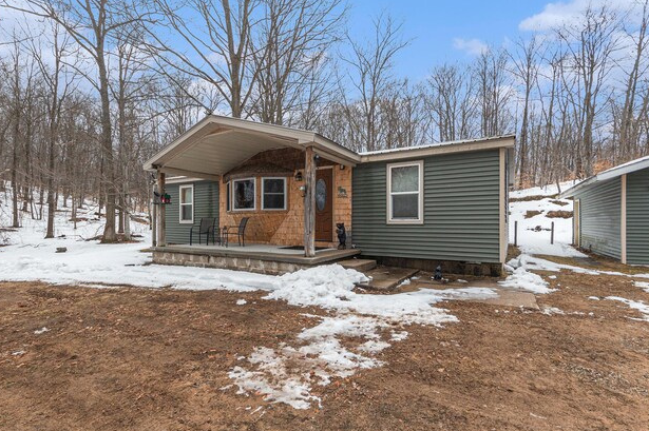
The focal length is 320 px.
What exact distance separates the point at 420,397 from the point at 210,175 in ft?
29.9

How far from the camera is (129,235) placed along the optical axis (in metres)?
15.0

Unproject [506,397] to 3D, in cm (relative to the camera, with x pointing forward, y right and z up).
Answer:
(234, 135, -136)

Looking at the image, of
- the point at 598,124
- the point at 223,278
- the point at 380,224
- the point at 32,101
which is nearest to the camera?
the point at 223,278

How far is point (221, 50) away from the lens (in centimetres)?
1240

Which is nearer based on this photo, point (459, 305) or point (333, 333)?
point (333, 333)

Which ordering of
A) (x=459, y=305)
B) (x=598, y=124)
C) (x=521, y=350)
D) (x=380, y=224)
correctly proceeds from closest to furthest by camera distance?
(x=521, y=350)
(x=459, y=305)
(x=380, y=224)
(x=598, y=124)

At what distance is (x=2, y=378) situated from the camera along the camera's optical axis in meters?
2.71

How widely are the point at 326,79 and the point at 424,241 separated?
11193mm

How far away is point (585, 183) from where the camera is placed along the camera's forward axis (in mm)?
10393

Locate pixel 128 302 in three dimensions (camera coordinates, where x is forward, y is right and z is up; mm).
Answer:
(5065, -3131, -1395)

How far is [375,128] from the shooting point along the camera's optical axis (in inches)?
829

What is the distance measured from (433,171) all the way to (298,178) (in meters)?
3.28

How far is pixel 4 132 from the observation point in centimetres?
1786

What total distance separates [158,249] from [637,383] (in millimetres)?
9517

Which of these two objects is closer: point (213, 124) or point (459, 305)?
point (459, 305)

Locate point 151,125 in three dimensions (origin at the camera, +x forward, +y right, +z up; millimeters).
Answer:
(18828, -10281, 5340)

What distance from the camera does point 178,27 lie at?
11837 mm

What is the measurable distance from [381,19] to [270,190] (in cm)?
1602

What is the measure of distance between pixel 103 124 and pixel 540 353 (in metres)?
16.5

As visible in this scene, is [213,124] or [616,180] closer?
[213,124]

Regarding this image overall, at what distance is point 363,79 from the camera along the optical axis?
65.8 feet

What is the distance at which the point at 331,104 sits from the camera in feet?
65.8
